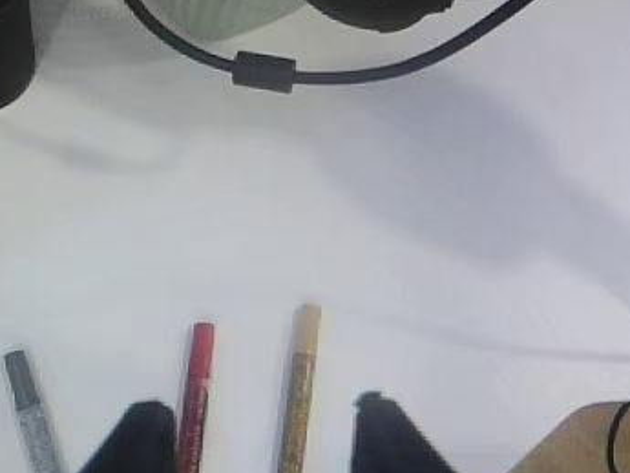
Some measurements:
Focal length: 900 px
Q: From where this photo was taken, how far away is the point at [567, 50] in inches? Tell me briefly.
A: Somewhere near 27.2 inches.
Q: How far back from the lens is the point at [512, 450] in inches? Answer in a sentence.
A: The camera is 22.1 inches from the point at [512, 450].
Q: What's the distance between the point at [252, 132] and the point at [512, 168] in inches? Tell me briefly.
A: approx 7.2 inches
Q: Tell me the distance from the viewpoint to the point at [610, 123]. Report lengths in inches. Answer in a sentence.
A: It's roughly 26.5 inches from the lens.
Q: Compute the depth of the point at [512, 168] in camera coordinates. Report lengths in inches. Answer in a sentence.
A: The depth is 25.1 inches.
